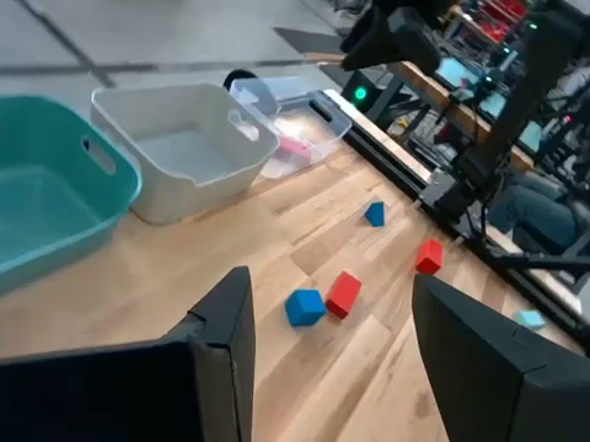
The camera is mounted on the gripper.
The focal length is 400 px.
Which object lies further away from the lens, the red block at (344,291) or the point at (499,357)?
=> red block at (344,291)
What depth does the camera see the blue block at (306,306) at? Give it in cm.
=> 42.4
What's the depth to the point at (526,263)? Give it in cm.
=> 70.9
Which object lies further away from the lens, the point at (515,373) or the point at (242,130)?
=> point at (242,130)
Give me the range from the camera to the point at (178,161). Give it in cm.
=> 52.6
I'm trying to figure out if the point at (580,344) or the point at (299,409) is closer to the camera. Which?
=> point at (299,409)
